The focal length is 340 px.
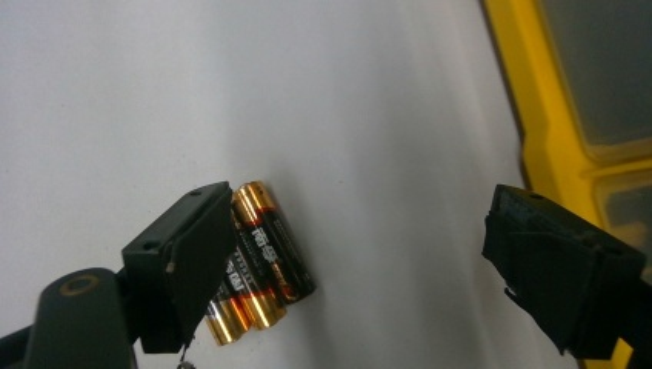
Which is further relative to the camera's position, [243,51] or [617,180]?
[243,51]

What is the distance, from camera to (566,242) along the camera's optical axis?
0.221ft

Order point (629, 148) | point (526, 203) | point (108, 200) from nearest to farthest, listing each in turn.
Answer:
point (526, 203), point (629, 148), point (108, 200)

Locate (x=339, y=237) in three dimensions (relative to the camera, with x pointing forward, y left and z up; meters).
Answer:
(0.144, -0.006, -0.023)

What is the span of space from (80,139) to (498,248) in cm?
16.0

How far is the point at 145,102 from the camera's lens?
0.143 m

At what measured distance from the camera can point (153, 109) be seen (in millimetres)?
143

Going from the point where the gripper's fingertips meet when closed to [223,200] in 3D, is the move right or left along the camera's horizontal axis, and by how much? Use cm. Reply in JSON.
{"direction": "left", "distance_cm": 3.6}

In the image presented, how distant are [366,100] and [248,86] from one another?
54mm

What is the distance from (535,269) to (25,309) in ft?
0.563

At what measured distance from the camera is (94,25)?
14.5 centimetres

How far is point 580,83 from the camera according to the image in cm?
12.9

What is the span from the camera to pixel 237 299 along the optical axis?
0.124 metres

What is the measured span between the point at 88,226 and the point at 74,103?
52 millimetres

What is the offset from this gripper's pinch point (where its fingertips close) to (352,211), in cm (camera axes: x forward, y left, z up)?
(3.4, -0.3, -0.5)

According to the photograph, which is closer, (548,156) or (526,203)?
(526,203)

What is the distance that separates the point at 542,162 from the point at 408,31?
0.085 metres

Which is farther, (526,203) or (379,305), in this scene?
(379,305)

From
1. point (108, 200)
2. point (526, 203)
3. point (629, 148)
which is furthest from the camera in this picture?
point (108, 200)

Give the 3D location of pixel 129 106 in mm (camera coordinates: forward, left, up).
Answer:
(142, 83, 33)

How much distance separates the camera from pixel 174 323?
0.217ft

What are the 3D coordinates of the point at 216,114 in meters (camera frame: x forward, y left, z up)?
(0.145, 0.048, 0.030)

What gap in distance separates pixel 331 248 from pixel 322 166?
0.036 metres

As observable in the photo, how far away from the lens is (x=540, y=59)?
13.9 cm

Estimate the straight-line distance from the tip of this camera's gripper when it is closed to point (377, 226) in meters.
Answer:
0.039

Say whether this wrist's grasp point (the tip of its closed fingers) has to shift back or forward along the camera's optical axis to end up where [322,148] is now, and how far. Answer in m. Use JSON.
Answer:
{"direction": "forward", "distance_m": 0.036}

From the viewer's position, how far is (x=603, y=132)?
12.4 cm
